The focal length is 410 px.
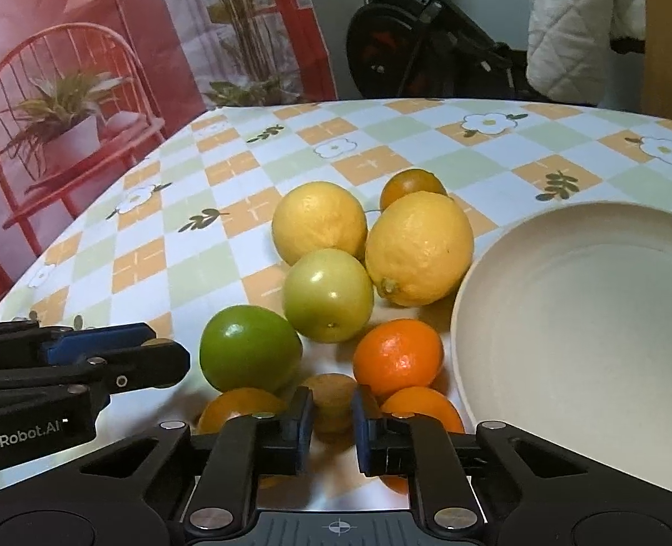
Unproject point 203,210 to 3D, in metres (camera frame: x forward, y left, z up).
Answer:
(0.374, 0.124, 0.060)

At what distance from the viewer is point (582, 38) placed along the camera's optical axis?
56.1 cm

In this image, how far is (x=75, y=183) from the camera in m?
0.84

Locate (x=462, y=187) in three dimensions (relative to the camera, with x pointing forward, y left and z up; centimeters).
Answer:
(30.4, -9.6, 6.6)

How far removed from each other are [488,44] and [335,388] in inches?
38.69

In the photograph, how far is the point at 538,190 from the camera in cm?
28.2

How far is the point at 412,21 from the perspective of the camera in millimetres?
1045

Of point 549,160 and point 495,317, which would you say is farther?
point 549,160

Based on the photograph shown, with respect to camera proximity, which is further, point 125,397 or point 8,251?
point 8,251

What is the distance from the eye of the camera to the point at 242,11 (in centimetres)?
89.4

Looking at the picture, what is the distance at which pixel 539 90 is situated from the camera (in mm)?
699

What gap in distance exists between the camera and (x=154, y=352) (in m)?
0.17

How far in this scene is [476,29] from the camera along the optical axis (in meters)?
0.93

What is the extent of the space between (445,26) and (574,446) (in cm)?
117.7

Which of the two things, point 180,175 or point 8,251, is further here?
point 8,251

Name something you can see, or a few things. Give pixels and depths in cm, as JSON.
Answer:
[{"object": "mandarin", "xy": [398, 355], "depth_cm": 17.3}, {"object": "orange fruit", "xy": [236, 405], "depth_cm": 14.3}, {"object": "pale green fruit", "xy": [327, 294], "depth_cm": 20.0}, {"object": "cream plate", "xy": [630, 355], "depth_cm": 16.5}]

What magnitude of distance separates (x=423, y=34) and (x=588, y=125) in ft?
2.87

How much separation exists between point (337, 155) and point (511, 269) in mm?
229
